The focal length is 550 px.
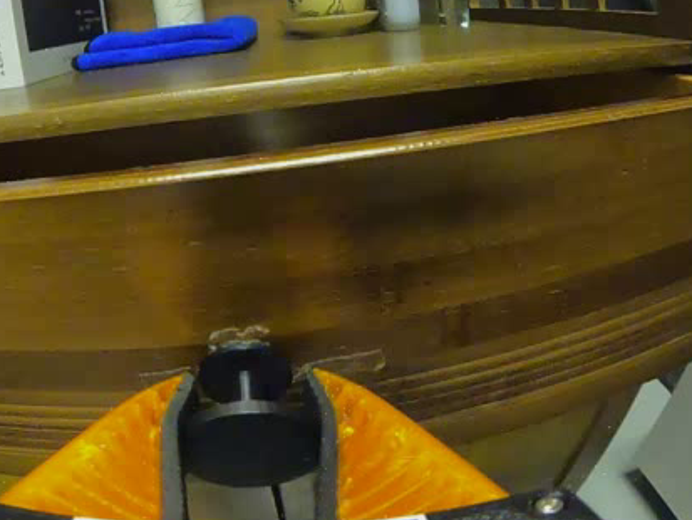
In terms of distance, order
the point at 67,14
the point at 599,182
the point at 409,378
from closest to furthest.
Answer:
the point at 599,182 → the point at 409,378 → the point at 67,14

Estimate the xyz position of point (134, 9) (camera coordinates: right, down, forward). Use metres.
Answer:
(-0.210, -0.287, 0.470)

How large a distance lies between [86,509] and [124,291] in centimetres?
7.9

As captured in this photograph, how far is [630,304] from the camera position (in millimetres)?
191

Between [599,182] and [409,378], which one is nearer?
[599,182]

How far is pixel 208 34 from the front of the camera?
0.374 metres

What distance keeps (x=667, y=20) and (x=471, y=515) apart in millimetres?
317

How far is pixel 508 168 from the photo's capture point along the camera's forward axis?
0.498ft

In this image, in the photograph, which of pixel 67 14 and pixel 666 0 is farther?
pixel 67 14

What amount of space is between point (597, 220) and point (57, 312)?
17.1 centimetres

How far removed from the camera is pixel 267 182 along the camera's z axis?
13.9cm

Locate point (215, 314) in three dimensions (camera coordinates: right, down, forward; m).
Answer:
(-0.037, 0.019, 0.156)

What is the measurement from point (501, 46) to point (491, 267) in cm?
18.0

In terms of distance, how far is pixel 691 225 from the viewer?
0.180m

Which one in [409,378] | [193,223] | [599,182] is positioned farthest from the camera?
[409,378]

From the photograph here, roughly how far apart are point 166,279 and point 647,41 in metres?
0.293

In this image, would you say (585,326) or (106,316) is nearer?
(106,316)

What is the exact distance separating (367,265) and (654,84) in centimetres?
21.9

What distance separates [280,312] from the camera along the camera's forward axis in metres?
0.160

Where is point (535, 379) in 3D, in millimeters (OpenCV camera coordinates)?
(72, 54, 195)

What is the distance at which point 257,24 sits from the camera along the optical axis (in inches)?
19.88

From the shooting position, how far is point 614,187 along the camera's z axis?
16.4cm

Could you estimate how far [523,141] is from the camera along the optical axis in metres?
0.149
